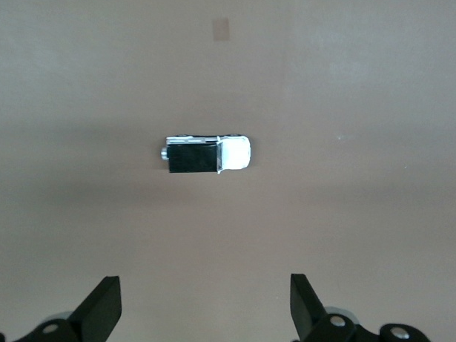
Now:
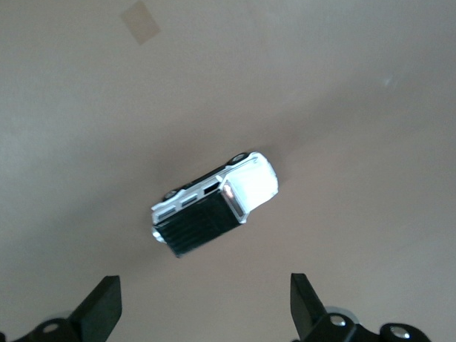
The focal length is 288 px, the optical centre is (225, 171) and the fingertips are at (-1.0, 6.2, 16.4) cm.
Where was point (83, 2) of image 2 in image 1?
[196, 1]
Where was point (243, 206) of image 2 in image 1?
[223, 163]
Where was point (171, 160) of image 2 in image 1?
[193, 116]
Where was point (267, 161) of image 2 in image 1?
[249, 145]
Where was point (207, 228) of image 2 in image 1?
[198, 163]
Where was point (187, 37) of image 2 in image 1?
[242, 51]
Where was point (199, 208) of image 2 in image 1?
[199, 148]
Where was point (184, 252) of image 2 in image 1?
[175, 171]
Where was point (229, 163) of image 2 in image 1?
[227, 135]
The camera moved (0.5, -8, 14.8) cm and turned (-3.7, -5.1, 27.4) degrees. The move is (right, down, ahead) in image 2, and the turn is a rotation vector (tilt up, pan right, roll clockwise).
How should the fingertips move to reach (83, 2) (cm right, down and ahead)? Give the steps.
In image 1: (196, 1)
Lens distortion: small
Without the rotation = (196, 1) rotated by (3.7, 5.1, -27.4) degrees = (139, 6)
Shift in x = 139 - 83 = 56 px
Pixels from centre = 139 - 225 = -86 px
Depth = (focal length * move right - pixels from centre * move ahead) / shift = (288 * 0.5 - (-86) * 14.8) / 56 = (144 - (-1272.8)) / 56 = 1416.8 / 56 = 25.3 cm
Right of the camera ~ -12.6 cm
Down from the camera ~ -15.1 cm
From the fingertips = (right, down, depth) - fingertips = (-12.6, -15.1, 25.3) - (-1.0, 6.2, 16.4) = (-11.6, -21.3, 8.9) cm
Between the fingers? no
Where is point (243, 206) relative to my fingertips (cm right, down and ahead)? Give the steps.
In image 1: (223, 163)
Lens distortion: small
Without the rotation = (223, 163) rotated by (3.7, 5.1, -27.4) degrees = (240, 141)
Shift in y = 141 - 206 = -65 px
Pixels from centre = 141 - 171 = -30 px
Depth = (focal length * move down - pixels from centre * move ahead) / shift = (288 * (-8) - (-30) * 14.8) / (-65) = (-2304 - (-444)) / (-65) = -1860 / (-65) = 28.6 cm
Right of the camera = (x - centre x) * depth / focal length = (243 - 225) * 28.6 / 288 = 1.8 cm
Down from the camera = (y - centre y) * depth / focal length = (206 - 171) * 28.6 / 288 = 3.5 cm
From the fingertips = (right, down, depth) - fingertips = (1.8, 3.5, 28.6) - (-1.0, 6.2, 16.4) = (2.8, -2.7, 12.2) cm
Between the fingers? no
